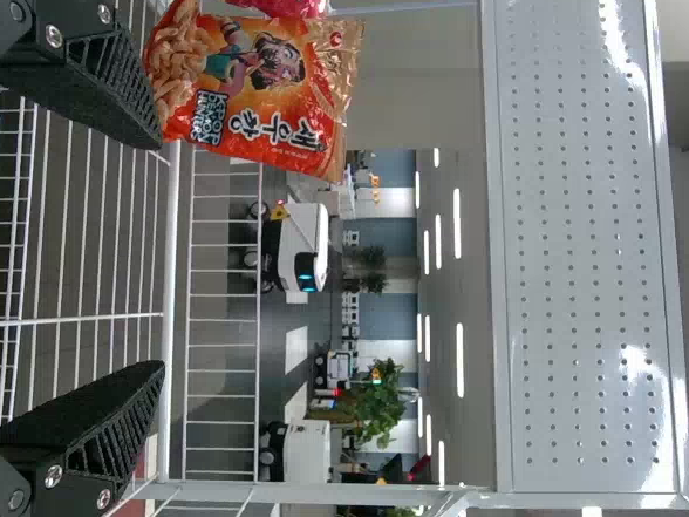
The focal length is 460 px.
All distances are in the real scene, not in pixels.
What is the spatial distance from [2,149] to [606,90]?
67.6cm

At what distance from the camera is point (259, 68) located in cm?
43.4

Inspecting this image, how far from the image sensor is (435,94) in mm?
1735

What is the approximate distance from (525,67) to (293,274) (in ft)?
11.251

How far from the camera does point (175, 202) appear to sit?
49.9 cm

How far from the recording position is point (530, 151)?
0.489 meters

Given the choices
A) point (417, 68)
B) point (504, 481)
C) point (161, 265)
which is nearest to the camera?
point (504, 481)

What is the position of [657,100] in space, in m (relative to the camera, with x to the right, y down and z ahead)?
(0.330, -0.167, 0.482)

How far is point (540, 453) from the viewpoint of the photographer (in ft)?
1.463

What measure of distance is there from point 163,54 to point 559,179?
0.417m

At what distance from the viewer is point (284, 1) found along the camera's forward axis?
465 millimetres

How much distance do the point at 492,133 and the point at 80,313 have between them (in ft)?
1.845

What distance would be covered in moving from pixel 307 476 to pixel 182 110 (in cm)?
508.0

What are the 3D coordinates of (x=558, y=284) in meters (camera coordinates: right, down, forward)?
(0.217, 0.026, 0.468)

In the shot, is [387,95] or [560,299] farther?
[387,95]

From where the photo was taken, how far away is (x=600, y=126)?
48.6 centimetres

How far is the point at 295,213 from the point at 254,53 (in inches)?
138.68

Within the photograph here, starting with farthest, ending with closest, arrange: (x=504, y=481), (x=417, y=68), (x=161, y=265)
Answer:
(x=417, y=68) > (x=161, y=265) > (x=504, y=481)

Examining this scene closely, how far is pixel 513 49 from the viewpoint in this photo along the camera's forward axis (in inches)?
19.75

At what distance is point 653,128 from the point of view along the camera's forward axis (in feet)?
1.573

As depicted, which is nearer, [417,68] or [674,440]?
[674,440]

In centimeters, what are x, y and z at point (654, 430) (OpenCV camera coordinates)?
(29.8, 16.6, 44.4)

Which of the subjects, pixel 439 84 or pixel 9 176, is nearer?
pixel 9 176
